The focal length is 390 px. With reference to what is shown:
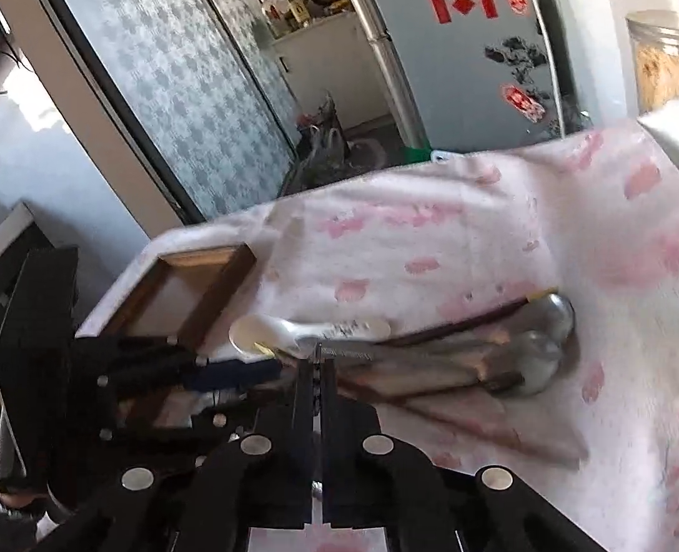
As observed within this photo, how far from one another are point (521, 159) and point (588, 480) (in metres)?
0.289

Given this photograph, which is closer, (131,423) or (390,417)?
(390,417)

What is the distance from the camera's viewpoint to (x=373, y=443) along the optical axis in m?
0.082

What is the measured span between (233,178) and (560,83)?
1117 millimetres

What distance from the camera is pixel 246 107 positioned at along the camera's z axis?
153.8 centimetres

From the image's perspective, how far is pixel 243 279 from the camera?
1.356 ft

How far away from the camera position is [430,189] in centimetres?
39.1

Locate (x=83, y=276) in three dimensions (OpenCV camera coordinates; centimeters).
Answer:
(-80.7, 0.6, 102.0)

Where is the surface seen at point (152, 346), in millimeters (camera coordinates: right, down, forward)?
(-114, 44, 212)

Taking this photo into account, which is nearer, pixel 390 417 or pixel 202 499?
pixel 202 499

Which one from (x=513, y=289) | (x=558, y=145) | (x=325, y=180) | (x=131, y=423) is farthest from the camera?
(x=325, y=180)

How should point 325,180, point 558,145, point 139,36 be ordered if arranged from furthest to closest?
point 325,180 → point 139,36 → point 558,145

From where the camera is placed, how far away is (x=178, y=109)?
3.630 ft

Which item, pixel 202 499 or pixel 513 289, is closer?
pixel 202 499

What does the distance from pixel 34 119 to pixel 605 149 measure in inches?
41.52

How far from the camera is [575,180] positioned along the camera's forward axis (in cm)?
25.7

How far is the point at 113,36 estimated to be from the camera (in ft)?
2.740

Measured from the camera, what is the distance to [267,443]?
7.9cm

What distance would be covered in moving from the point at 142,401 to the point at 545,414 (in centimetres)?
31.3

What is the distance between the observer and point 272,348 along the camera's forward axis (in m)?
0.295

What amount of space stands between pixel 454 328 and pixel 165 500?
0.722 ft

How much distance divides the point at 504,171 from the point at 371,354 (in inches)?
9.08

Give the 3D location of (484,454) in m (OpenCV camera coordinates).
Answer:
(0.080, 0.097, 0.183)
